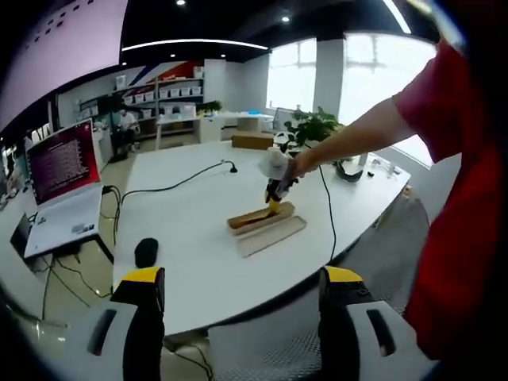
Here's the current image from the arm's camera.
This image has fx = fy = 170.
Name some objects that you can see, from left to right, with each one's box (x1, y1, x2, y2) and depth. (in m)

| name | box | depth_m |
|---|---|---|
| white desk | [114, 141, 410, 334] | 0.333 |
| black computer mouse | [135, 237, 159, 268] | 0.354 |
| white storage bin | [144, 91, 155, 102] | 4.190 |
| white desk | [156, 112, 273, 150] | 3.039 |
| white storage bin | [160, 89, 168, 99] | 4.335 |
| green potted plant | [196, 101, 222, 114] | 3.305 |
| brown cardboard box | [232, 131, 273, 150] | 1.160 |
| green potted plant | [284, 107, 345, 147] | 1.044 |

